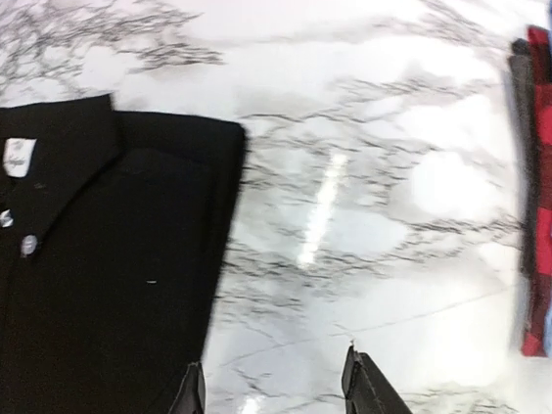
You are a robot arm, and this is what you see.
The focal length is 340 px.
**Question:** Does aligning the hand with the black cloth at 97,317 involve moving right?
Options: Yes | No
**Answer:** No

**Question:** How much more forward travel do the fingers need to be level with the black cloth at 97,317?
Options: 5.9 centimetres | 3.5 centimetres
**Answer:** 5.9 centimetres

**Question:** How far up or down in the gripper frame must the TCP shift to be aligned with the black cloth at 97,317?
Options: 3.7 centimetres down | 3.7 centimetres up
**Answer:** 3.7 centimetres down

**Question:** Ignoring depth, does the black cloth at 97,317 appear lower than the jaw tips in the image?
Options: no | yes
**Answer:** no

